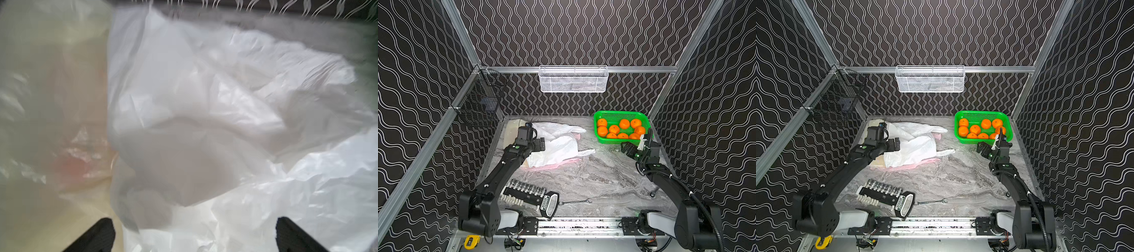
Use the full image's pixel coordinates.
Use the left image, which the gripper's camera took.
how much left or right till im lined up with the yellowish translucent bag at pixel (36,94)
Left 176 millimeters
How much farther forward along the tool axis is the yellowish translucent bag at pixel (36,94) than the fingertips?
122 millimeters
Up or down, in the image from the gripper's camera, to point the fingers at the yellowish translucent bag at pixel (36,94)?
Up
